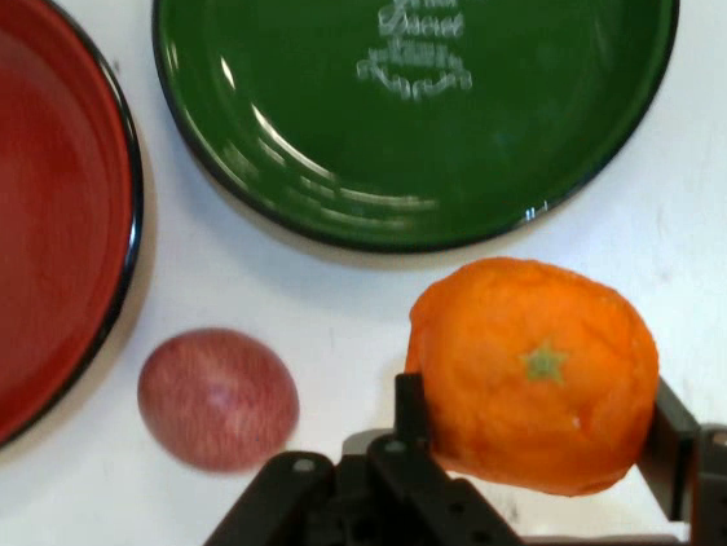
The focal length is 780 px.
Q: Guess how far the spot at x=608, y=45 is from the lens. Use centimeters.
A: I'd estimate 35.2 centimeters.
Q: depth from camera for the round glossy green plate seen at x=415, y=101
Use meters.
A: It's about 0.361 meters away.
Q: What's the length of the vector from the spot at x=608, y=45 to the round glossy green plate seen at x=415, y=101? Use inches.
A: About 3.5 inches apart.
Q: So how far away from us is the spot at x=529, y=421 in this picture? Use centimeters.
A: The spot at x=529, y=421 sits about 15.2 centimeters away.
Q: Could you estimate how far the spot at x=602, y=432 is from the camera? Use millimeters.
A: The camera is 151 millimeters from the spot at x=602, y=432.
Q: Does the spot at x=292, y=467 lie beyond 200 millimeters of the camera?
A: no
